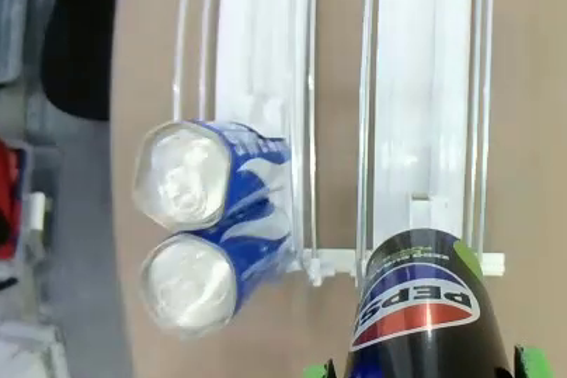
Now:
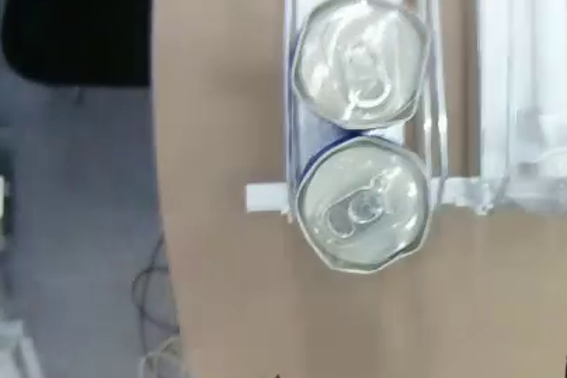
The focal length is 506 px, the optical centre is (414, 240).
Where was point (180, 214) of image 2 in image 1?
[129, 263]
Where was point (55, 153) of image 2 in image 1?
[94, 177]
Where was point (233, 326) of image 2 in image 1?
[168, 357]
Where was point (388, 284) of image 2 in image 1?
[290, 337]
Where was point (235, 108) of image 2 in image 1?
hidden
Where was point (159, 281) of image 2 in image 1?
hidden
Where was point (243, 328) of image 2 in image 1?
[175, 359]
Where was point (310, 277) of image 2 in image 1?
[227, 325]
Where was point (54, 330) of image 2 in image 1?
[83, 339]
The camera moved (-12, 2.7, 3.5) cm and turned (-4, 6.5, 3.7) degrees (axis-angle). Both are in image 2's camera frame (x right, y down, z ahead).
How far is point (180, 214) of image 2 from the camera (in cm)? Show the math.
Match in image 1: (129, 263)
Lens distortion: too large to triangulate
Depth by eye ~ 30.9 cm
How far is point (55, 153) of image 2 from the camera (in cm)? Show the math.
Match in image 1: (94, 177)
Lens distortion: too large to triangulate
Depth by eye ~ 109.2 cm
